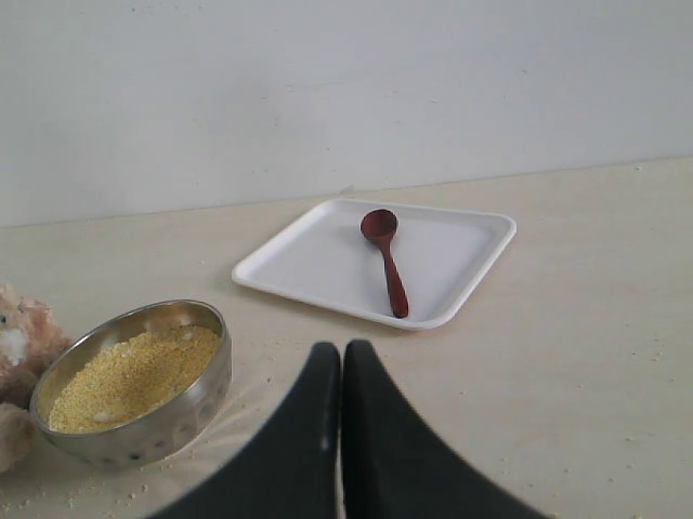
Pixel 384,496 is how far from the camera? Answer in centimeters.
6.3 cm
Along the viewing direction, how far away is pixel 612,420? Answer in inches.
13.2 in
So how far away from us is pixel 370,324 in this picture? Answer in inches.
18.4 in
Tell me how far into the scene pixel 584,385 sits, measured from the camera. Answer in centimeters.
36.4 cm
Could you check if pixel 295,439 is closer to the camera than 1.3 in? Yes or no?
No
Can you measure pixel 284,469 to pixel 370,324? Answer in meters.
0.402 m
